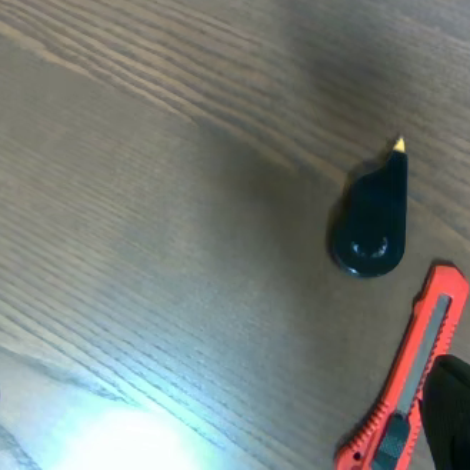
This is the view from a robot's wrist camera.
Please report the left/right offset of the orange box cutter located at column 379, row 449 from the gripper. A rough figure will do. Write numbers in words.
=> right: ten centimetres
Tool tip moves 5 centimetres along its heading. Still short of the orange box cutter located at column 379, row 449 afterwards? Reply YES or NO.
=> YES
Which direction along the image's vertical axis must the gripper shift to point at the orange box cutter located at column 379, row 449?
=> down
